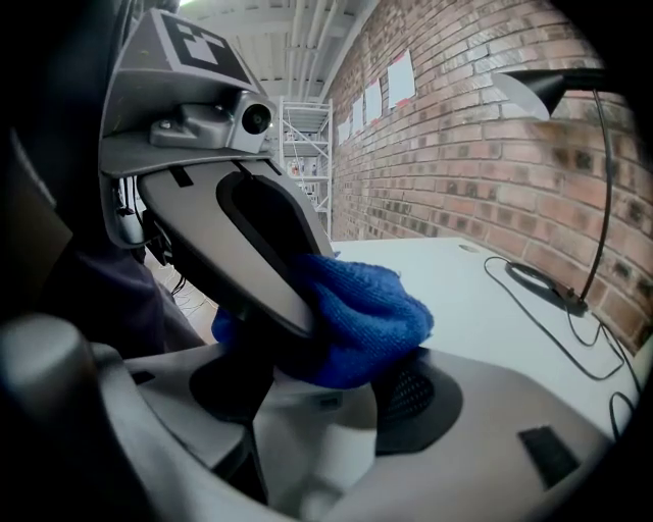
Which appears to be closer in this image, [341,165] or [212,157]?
[212,157]

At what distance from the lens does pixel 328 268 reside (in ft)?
0.251

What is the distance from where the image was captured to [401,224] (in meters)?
0.712

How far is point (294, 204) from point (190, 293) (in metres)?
1.804

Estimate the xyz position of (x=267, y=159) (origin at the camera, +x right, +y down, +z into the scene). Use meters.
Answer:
(-0.048, -0.083, 0.113)

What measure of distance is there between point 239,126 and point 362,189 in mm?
1129

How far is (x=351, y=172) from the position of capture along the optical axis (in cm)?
120.9

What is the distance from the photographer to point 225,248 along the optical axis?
0.199ft

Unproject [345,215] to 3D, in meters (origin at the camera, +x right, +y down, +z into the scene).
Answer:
(0.204, -0.419, 1.479)

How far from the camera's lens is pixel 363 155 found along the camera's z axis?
3.175 ft

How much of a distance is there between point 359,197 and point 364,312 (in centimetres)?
119.6

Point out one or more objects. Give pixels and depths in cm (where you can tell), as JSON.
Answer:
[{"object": "white power strip", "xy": [306, 442]}, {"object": "cloth", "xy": [367, 318], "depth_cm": 6.6}]

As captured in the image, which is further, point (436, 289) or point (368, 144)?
point (368, 144)

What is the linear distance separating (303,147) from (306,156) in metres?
0.474

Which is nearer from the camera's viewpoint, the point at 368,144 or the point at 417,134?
the point at 417,134

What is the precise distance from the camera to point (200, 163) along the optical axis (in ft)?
0.218

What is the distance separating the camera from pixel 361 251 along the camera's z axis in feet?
0.954

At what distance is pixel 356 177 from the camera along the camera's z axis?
44.63 inches
